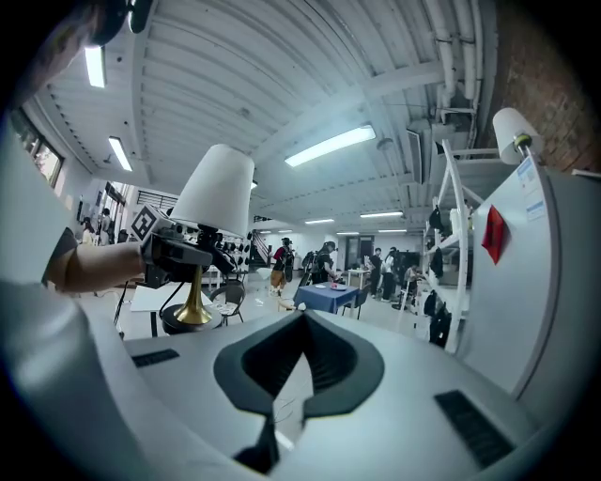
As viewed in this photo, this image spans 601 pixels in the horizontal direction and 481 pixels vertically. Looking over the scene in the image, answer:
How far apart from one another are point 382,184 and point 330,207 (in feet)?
6.490

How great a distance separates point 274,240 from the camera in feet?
15.479

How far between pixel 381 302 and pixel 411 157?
11.848ft

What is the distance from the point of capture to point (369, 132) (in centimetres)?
114.8

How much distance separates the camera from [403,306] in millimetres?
1745

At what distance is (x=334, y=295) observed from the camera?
1.705 m

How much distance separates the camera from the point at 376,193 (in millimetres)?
3295

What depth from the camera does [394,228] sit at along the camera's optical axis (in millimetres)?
4181

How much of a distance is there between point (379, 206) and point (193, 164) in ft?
16.351

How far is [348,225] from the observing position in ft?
14.650

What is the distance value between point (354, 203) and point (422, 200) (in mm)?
1931

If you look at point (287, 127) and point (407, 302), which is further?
point (407, 302)

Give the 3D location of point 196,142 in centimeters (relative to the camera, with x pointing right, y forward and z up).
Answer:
(-178.8, 175.3, 165.0)

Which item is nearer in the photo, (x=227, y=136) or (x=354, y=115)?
(x=354, y=115)

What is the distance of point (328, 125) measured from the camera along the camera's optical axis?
1531mm

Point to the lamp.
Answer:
[218,193]

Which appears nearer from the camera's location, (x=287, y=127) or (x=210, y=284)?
(x=287, y=127)

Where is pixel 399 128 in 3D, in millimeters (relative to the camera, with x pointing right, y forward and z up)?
(1218, 1331, 1447)
